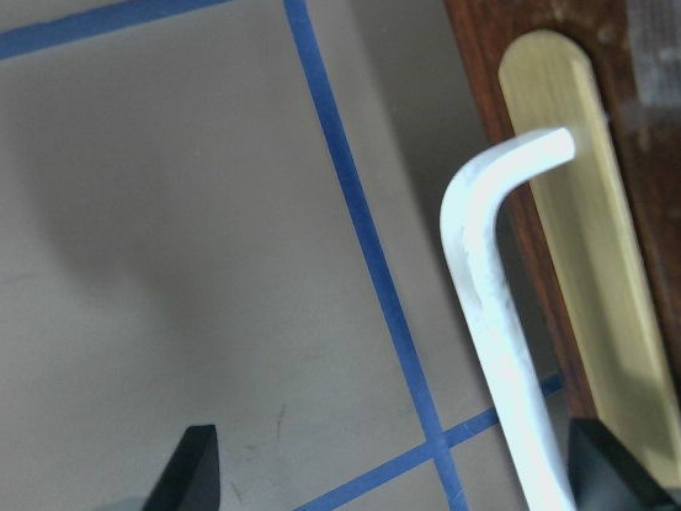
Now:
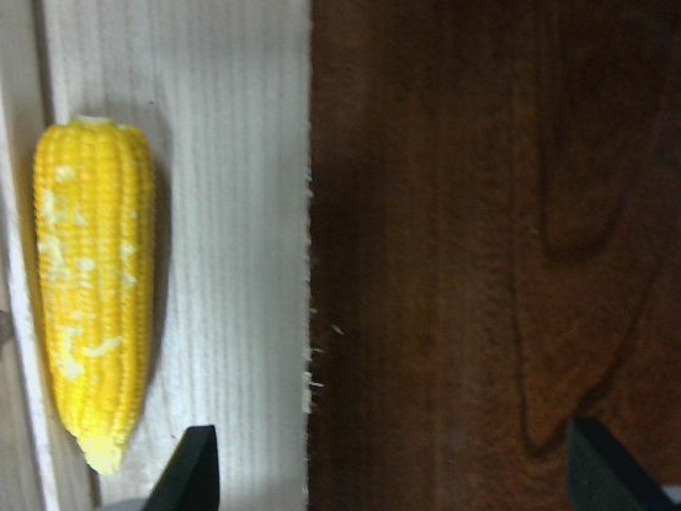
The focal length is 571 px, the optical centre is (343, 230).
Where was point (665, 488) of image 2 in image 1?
on the gripper
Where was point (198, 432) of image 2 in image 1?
on the gripper
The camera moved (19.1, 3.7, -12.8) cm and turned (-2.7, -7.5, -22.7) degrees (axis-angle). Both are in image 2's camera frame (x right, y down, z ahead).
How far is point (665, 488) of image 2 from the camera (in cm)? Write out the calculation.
Same point in image 1: it moves with the camera, so can't triangulate
Estimated depth ≈ 26.1 cm
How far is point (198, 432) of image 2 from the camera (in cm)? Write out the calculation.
Same point in image 1: it moves with the camera, so can't triangulate
Estimated depth ≈ 13.9 cm
